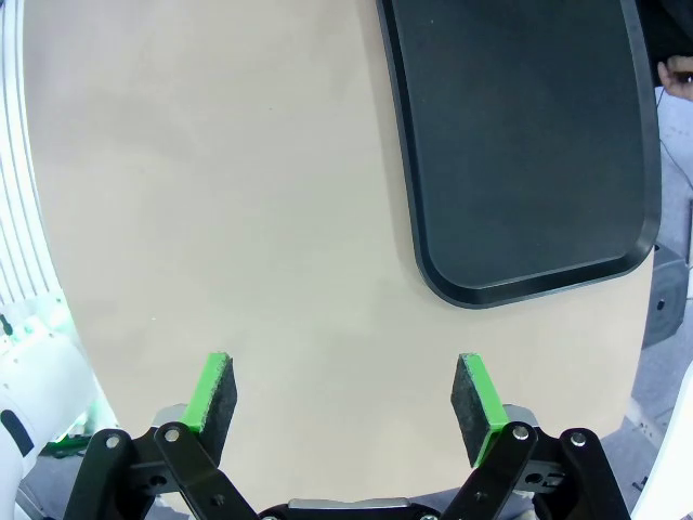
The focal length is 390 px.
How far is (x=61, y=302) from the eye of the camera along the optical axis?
43.6cm

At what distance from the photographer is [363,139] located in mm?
286

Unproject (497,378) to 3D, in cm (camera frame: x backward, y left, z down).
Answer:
(-35.9, -14.8, 10.8)

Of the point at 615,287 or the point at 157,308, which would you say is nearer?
the point at 157,308

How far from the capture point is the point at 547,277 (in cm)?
32.3

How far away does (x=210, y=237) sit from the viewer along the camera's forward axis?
0.990ft

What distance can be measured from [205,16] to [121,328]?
282mm

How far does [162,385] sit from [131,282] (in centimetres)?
10.6

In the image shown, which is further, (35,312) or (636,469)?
(636,469)

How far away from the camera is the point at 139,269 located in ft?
1.001

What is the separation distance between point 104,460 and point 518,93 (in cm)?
34.2

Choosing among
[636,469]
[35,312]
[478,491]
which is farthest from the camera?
[636,469]

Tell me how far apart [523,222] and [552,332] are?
121 millimetres

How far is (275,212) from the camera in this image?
299mm

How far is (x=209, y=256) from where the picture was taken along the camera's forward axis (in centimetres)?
30.6

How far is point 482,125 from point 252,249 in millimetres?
209

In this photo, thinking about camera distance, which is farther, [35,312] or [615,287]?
[35,312]

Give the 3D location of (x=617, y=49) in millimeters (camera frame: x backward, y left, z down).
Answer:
(-264, -255, -208)

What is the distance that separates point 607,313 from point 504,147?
21.5 centimetres

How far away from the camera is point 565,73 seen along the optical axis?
272 millimetres

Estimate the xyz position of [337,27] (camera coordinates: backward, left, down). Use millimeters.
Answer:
(-259, 8, -184)

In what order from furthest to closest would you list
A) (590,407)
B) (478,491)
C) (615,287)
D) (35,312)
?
(35,312) > (590,407) > (615,287) > (478,491)

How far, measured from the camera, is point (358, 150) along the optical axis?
289 mm
